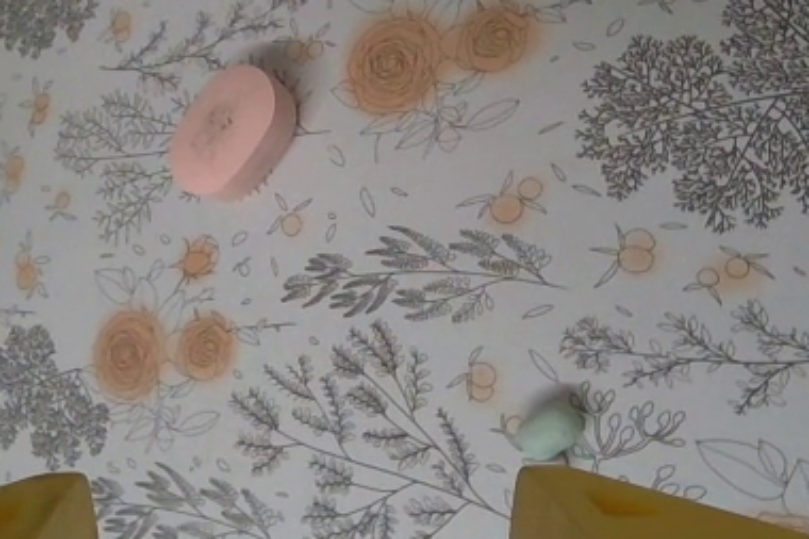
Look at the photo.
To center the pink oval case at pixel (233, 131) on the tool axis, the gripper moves 2.4 centimetres to the left and 4.9 centimetres down.
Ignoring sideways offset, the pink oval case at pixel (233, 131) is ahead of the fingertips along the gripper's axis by 24.8 centimetres.
